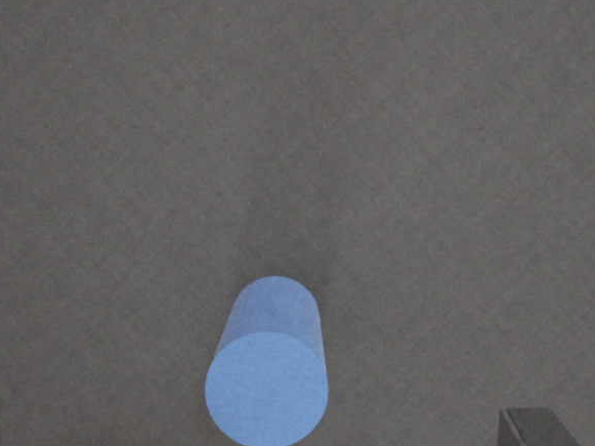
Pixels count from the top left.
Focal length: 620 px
Operator: Which one is less deep in the scene, point (219, 77) or the cylinder near (269, 366)?
Robot: the cylinder near (269, 366)
Operator: i need the depth for point (140, 137)
Robot: about 23.3 cm
Operator: distance camera point (222, 124)
Robot: about 23.3 cm
Operator: How far does point (162, 331) lie from the point of view of this shot?
Robot: about 24.4 cm
Operator: How far away does point (90, 302) sit from the point where this was shot?
Robot: about 24.2 cm
Operator: What's the camera depth reading for point (558, 180)?
Robot: about 23.6 cm
Operator: Could you work out the distance between point (162, 331) and the cylinder near (269, 366)?
Robot: about 8.4 cm
